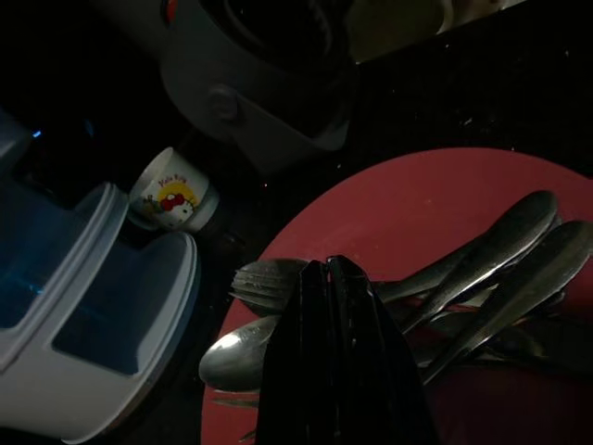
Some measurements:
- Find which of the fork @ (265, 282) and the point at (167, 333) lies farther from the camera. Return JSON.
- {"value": "point at (167, 333)"}
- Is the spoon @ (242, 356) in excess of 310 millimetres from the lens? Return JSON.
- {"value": false}
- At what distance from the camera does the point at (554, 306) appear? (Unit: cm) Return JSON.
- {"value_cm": 10.3}
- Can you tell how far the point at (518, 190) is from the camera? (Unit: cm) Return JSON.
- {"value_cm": 16.3}
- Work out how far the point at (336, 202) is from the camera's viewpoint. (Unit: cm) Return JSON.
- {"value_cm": 24.3}
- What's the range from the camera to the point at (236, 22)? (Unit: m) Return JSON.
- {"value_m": 0.290}
